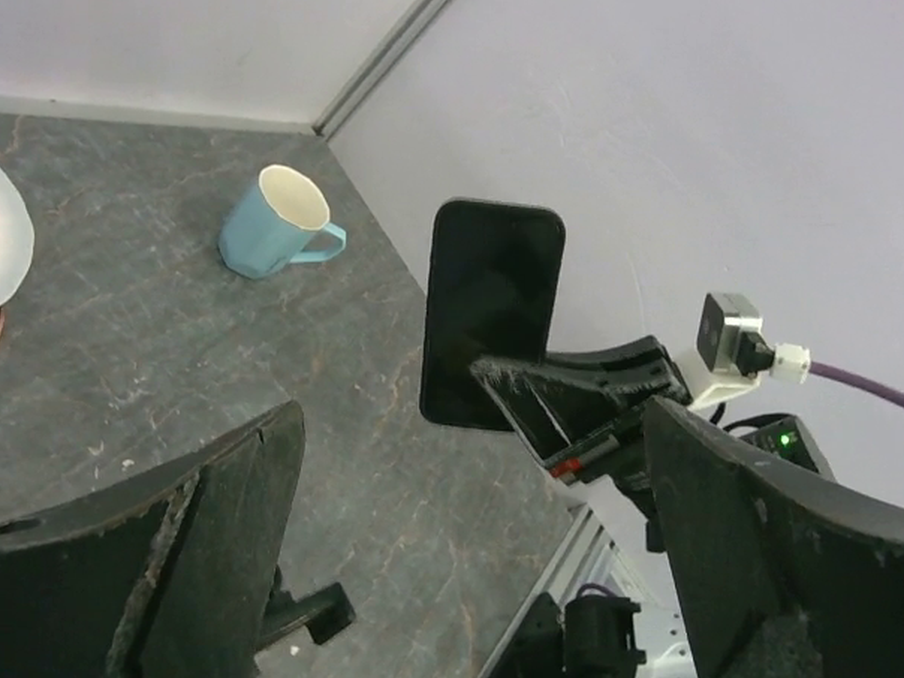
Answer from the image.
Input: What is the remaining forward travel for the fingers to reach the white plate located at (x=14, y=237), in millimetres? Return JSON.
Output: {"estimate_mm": 247}
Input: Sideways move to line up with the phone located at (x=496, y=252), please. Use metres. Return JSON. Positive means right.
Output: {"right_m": 0.011}
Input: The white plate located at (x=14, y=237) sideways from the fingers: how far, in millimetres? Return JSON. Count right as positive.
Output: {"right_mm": -340}
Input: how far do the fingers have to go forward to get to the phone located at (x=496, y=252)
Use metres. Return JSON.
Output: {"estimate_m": 0.169}
